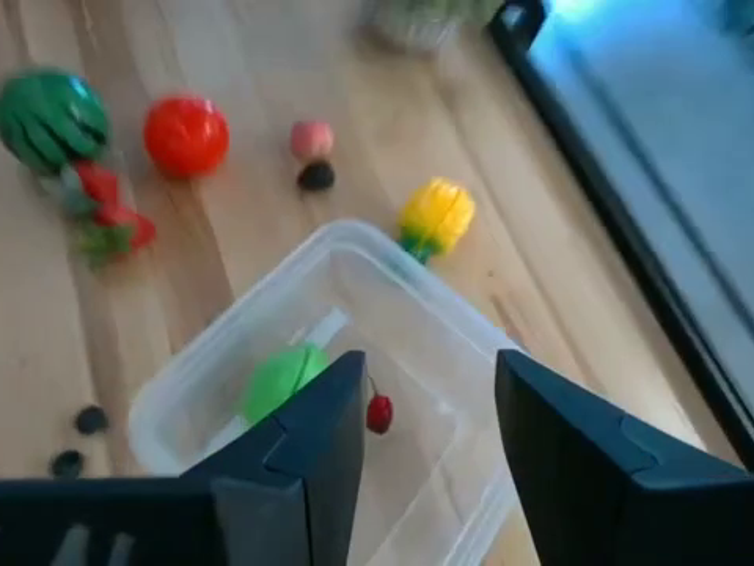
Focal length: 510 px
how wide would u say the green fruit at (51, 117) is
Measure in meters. Roughly 0.059 meters
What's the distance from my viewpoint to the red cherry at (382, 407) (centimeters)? Roughly 31.4 centimeters
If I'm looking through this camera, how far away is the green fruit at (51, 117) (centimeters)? Roughly 29.2 centimeters
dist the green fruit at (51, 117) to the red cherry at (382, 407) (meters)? Roughly 0.259 meters
